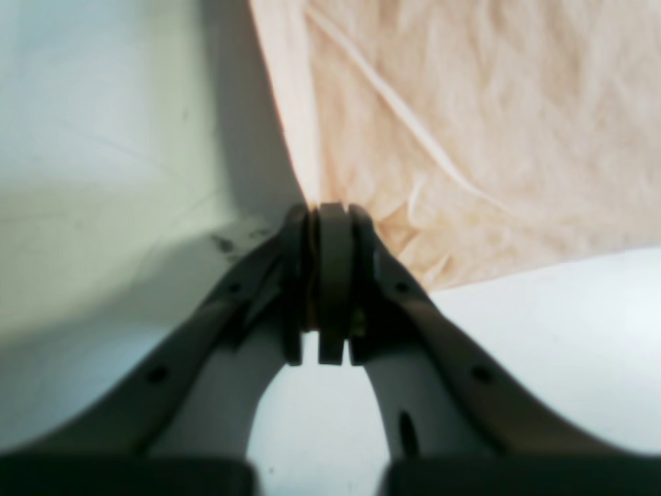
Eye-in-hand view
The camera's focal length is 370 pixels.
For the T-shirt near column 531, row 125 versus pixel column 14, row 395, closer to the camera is pixel column 14, row 395.
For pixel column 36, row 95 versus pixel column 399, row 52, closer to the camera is pixel column 36, row 95.
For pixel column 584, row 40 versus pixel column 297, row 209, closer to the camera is pixel column 297, row 209.
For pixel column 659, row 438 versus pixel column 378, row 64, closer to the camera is pixel column 378, row 64.
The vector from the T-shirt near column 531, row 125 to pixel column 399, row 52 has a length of 5.5 cm.
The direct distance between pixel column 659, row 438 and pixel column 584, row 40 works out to 16.2 cm.
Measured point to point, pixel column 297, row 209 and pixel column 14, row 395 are 9.3 cm apart.
